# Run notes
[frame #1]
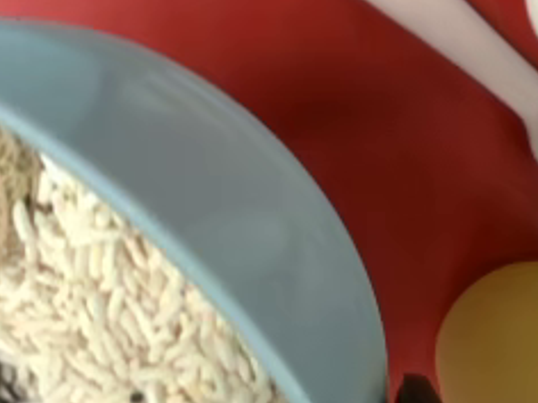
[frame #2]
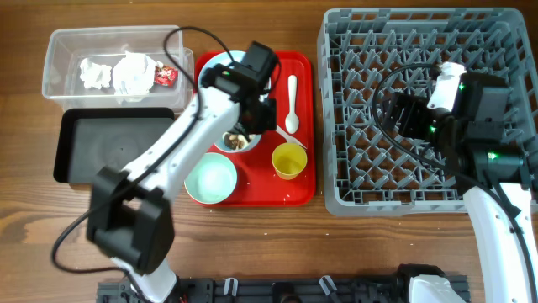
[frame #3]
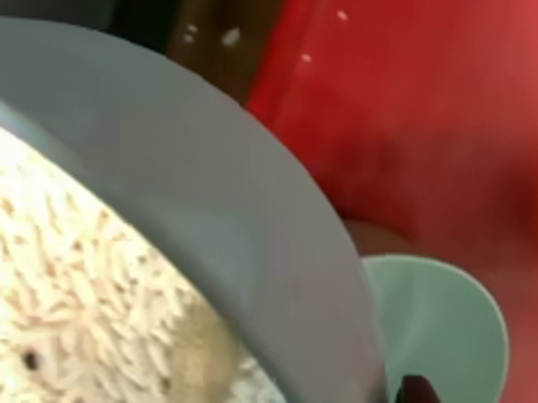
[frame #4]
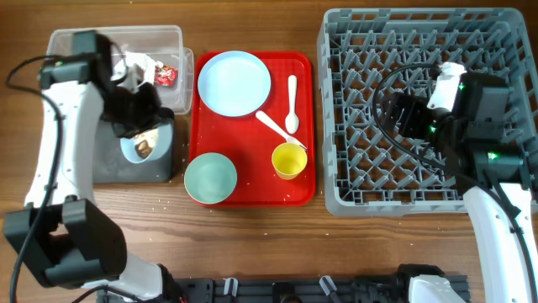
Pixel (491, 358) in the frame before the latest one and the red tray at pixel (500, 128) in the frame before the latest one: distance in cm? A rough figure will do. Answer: 9 cm
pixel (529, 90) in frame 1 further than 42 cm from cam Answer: No
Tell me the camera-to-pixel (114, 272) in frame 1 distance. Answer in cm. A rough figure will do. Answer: 11 cm
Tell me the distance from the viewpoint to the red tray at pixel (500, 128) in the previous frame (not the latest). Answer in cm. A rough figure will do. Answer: 27 cm
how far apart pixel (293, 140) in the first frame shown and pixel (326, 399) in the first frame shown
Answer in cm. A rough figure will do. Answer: 13 cm
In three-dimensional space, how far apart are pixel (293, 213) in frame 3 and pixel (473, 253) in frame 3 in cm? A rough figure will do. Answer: 22 cm
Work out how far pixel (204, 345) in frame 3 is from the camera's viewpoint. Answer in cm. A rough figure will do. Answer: 11 cm
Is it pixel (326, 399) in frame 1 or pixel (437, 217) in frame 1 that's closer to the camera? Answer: Pixel (326, 399) in frame 1
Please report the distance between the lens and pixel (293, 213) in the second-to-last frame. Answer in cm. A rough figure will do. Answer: 10 cm
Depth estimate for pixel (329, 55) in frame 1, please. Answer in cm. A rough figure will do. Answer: 19 cm
